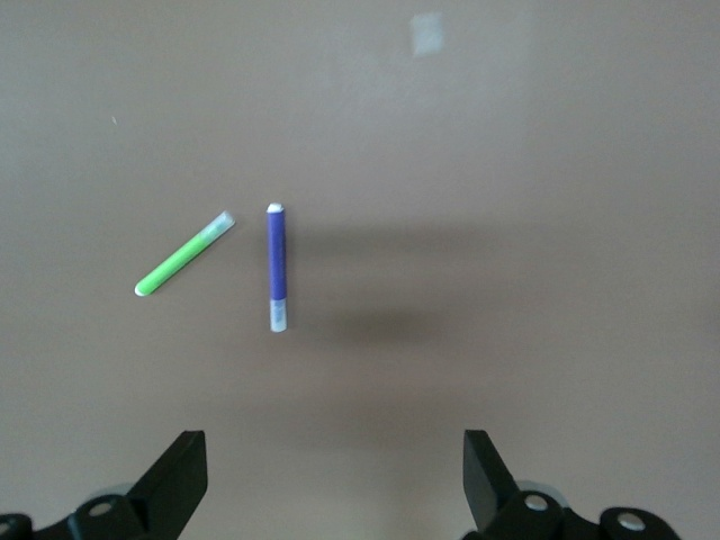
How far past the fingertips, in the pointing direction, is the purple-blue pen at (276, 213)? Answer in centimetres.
27.0

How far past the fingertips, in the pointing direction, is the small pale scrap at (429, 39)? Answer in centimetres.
24.2

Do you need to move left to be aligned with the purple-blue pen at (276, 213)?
Yes.

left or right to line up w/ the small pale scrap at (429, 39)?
right

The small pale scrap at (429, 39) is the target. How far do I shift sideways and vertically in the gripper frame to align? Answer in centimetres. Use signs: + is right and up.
[6.8, 25.0]

